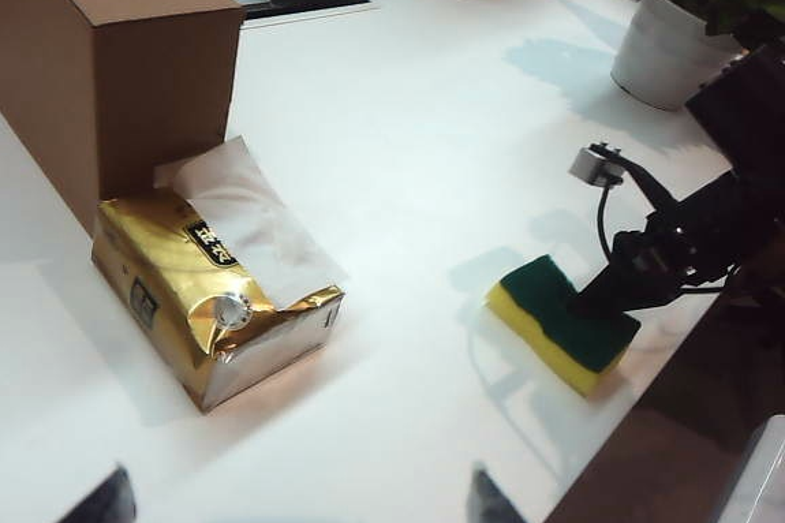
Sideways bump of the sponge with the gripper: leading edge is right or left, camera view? right
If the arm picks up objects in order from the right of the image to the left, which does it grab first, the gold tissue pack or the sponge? the sponge
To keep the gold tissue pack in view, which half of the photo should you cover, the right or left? right
